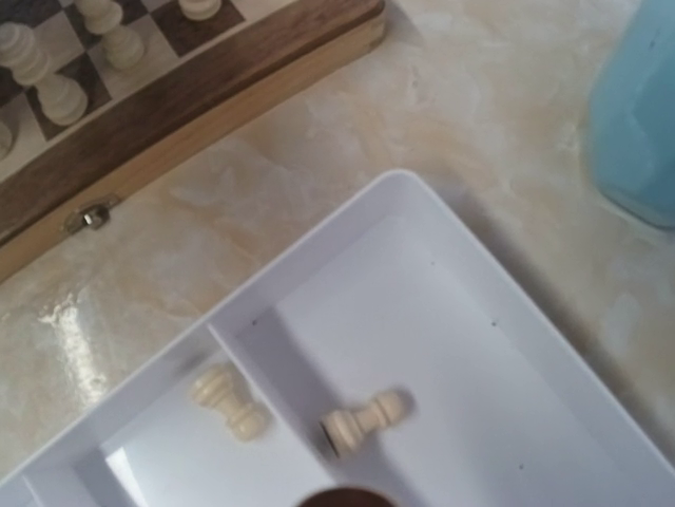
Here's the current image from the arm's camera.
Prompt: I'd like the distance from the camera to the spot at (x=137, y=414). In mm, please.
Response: 186

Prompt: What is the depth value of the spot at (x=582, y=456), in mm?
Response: 176

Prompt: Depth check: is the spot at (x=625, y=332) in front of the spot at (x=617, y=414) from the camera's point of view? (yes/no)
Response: No.

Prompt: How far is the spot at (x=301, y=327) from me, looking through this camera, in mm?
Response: 193

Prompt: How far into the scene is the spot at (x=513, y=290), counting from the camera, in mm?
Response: 161

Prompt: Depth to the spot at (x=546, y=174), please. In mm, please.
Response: 208

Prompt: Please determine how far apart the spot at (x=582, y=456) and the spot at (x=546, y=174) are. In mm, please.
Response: 110

